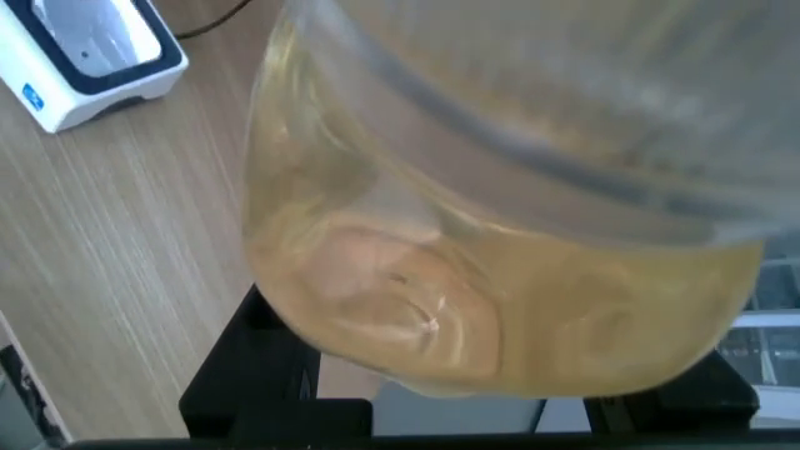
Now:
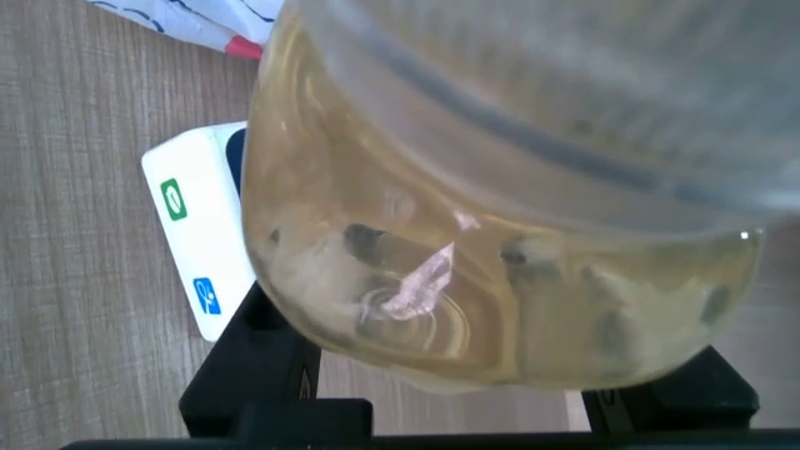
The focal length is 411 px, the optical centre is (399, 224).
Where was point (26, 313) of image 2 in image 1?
out of view
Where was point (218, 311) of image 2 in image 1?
[43, 102]
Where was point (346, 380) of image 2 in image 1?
[179, 168]
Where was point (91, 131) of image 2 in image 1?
out of view
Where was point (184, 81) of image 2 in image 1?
out of view
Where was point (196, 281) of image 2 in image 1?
[24, 88]
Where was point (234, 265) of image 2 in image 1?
[36, 65]
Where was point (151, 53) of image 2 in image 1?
out of view
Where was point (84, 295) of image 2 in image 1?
out of view
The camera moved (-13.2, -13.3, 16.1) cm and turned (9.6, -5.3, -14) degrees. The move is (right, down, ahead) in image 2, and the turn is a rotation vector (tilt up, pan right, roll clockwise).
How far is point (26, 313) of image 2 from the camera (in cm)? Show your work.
In image 1: out of view, so can't triangulate
Depth by eye ~ 15.5 cm
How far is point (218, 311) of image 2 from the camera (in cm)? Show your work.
In image 1: (43, 102)
Lens distortion: small
Corrected for the turn = (43, 102) rotated by (-9.6, 5.3, 14) degrees = (146, 111)
Parallax in y = 111 - 311 = -200 px
Pixels from centre = 111 - 224 = -113 px
Depth = (focal length * move down - pixels from centre * move ahead) / parallax = (411 * (-13.3) - (-113) * 16.1) / (-200) = (-5466.3 - (-1819.3)) / (-200) = -3647 / (-200) = 18.2 cm
